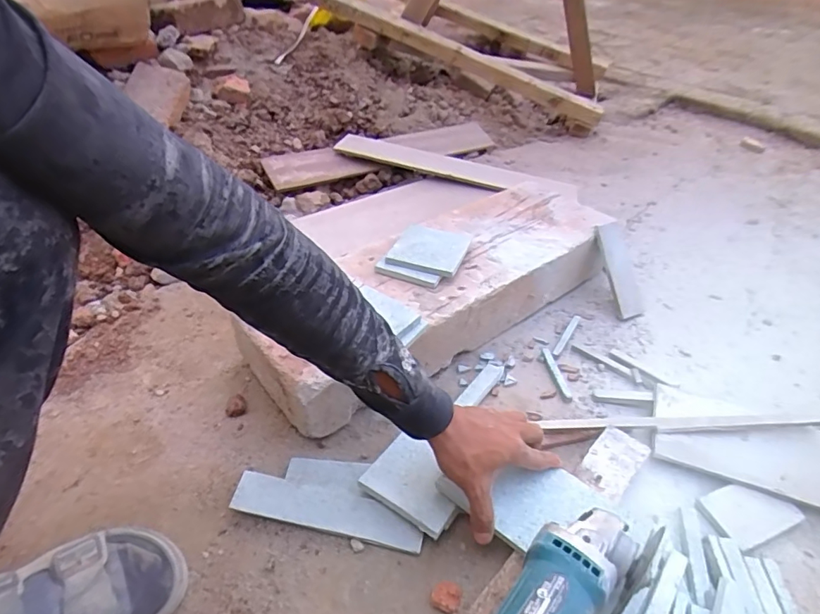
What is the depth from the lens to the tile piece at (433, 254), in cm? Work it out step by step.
Edges: (396, 241), (464, 257)
Actual size across the view ≈ 10.2 cm
Size in pixels = √((464 − 396)² + (257 − 241)²) = 70 px
Focal length ≈ 490 px
Distance = focal length × actual size ÷ size in pixels = 490 × 10.2 ÷ 70 = 71.4 cm
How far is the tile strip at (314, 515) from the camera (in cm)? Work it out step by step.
Edges: (235, 489), (423, 536)
Actual size across the view ≈ 20.2 cm
Size in pixels = √((423 − 235)² + (536 − 489)²) = 194 px
Distance = focal length × actual size ÷ size in pixels = 490 × 20.2 ÷ 194 = 51.0 cm
